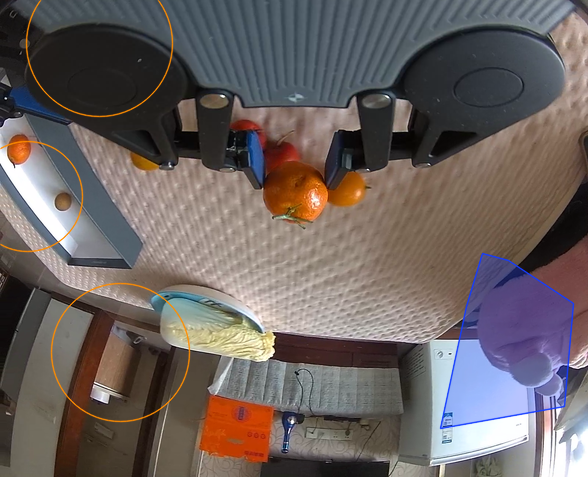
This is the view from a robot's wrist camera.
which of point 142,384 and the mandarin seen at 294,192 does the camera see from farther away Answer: point 142,384
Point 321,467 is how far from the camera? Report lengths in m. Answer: 1.43
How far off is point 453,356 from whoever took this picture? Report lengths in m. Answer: 1.41
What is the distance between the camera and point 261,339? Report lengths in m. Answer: 0.43
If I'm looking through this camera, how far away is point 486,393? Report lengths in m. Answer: 1.21
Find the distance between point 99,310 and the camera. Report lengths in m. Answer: 2.17
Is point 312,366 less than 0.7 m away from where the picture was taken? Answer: No.
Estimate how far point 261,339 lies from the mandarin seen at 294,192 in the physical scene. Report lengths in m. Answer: 0.35
